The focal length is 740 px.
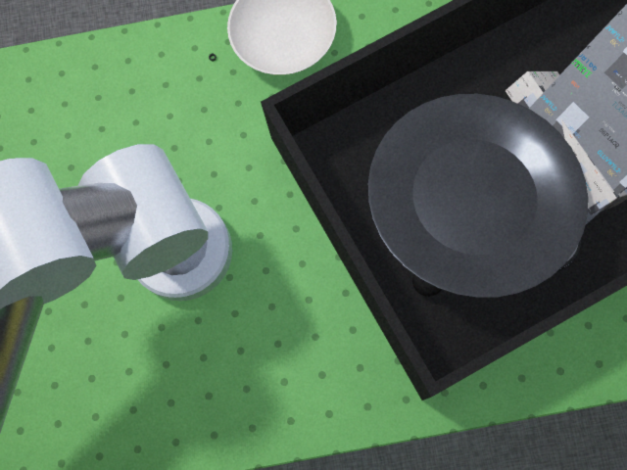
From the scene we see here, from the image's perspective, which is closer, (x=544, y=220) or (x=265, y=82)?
(x=544, y=220)

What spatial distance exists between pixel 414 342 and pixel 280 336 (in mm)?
170

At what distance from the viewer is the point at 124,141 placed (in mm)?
1022

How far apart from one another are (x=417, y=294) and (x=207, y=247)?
0.275 meters

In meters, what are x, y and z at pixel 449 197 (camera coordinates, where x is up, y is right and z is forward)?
(0.046, 0.164, 0.892)

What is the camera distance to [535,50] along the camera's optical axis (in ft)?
3.338

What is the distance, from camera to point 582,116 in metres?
0.884

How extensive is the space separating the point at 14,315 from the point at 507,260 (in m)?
0.537

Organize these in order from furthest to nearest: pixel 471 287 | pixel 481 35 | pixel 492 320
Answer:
pixel 481 35
pixel 492 320
pixel 471 287

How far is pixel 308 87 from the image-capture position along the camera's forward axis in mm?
897

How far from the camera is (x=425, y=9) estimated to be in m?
1.046

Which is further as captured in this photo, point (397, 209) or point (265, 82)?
point (265, 82)

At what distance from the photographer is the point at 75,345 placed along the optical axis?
0.954m

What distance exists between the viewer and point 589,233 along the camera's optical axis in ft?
3.114

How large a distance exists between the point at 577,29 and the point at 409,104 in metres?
0.258

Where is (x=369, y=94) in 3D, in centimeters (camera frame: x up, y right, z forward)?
(19.3, 7.7, 101.4)

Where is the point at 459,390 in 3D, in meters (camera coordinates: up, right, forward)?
(-0.192, 0.181, 0.912)

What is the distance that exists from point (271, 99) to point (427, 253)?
263 millimetres

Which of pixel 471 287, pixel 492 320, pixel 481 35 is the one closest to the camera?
pixel 471 287

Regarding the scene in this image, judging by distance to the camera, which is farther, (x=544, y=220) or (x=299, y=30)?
(x=299, y=30)

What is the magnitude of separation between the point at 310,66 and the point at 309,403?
443 mm

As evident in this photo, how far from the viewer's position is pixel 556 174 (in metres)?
0.892

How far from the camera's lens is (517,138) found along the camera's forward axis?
911mm
